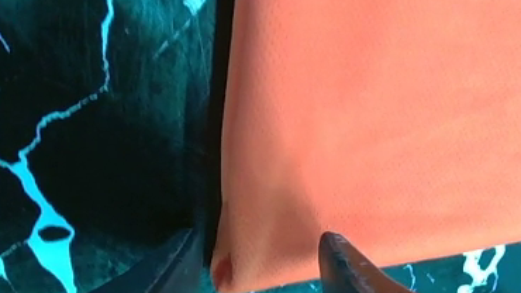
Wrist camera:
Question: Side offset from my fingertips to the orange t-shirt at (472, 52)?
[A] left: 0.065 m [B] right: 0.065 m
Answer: B

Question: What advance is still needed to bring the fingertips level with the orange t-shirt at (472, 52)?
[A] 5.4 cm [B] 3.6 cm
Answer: A

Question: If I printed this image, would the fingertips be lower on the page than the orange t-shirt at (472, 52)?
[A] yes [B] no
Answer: A

